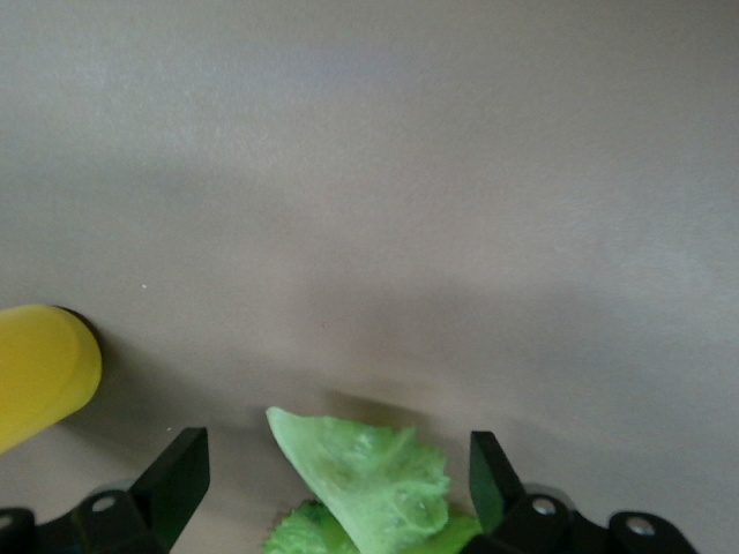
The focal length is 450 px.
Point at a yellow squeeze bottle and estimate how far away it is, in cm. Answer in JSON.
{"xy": [50, 352], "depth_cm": 15.8}
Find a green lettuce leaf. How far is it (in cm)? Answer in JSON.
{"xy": [381, 481], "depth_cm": 15.4}
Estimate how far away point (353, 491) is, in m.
0.15
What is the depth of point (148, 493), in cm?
11.3
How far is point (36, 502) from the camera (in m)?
0.20
